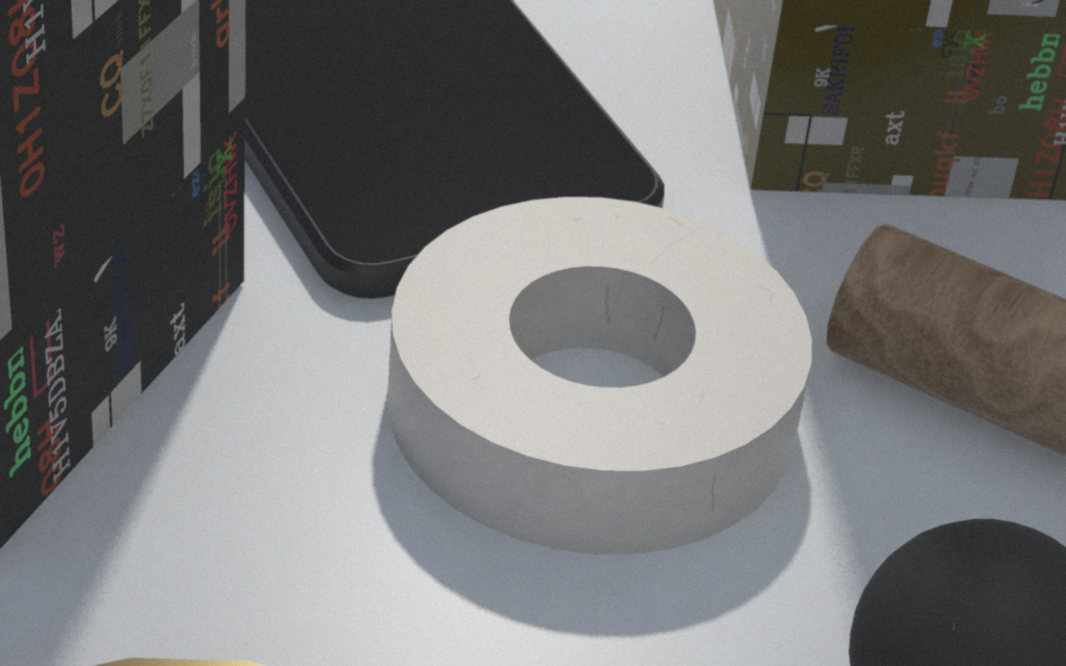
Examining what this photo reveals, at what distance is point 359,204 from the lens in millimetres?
456

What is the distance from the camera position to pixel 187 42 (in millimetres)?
394

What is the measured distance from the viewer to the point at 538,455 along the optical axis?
15.44 inches

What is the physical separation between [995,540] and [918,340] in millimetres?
74

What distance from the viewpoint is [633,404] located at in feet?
1.32

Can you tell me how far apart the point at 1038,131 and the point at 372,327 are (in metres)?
0.14

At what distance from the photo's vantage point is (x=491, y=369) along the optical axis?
1.336 ft

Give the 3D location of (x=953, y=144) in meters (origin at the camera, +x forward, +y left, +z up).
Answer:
(0.477, -0.082, 0.037)

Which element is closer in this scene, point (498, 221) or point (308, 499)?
point (308, 499)

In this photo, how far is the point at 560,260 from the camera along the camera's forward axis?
0.43 meters

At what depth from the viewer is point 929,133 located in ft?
1.56

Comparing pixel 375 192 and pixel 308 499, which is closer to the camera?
pixel 308 499

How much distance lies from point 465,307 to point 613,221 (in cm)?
3.7

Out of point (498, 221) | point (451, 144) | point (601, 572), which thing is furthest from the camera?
point (451, 144)

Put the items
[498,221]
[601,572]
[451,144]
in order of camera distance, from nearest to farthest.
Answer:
[601,572] → [498,221] → [451,144]

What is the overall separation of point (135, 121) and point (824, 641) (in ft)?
0.45

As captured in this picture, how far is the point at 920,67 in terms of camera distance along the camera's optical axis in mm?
465

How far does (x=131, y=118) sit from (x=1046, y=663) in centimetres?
16.2

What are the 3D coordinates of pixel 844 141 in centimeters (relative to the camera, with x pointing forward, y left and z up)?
(47.5, -6.0, 3.7)

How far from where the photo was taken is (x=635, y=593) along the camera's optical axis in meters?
0.40

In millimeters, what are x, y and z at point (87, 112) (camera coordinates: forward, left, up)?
(371, 67, 33)

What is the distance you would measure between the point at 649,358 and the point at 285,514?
0.07 m
